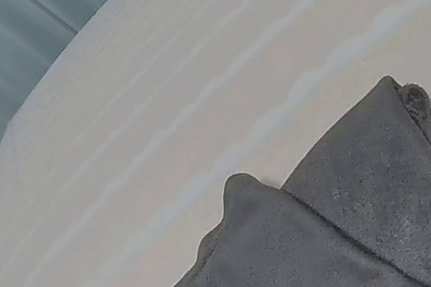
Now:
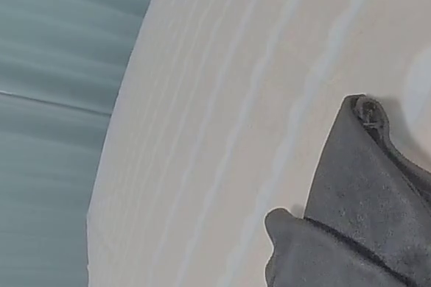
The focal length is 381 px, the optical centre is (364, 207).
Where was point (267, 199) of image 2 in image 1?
[233, 161]
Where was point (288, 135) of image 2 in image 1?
[285, 102]
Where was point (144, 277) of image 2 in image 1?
[44, 203]
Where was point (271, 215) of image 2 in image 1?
[235, 179]
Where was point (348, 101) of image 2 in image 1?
[389, 80]
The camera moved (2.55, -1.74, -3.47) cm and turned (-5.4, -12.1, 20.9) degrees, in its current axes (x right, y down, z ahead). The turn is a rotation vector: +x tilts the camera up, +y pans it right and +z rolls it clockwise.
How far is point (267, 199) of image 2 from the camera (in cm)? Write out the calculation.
In image 1: (233, 161)
Lens distortion: too large to triangulate
Depth ≈ 23.4 cm
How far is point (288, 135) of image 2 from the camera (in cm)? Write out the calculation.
In image 1: (285, 102)
Lens distortion: small
With the camera's turn undone = (285, 102) rotated by (5.4, 12.1, -20.9) degrees = (325, 88)
Parallax in y = 88 - 135 = -47 px
Pixels from centre = 88 - 207 = -119 px
Depth = (focal length * move down - pixels from centre * move ahead) / parallax = (381 * (-1.74) - (-119) * (-3.47)) / (-47) = (-662.94 - 412.93) / (-47) = -1075.87 / (-47) = 22.9 cm
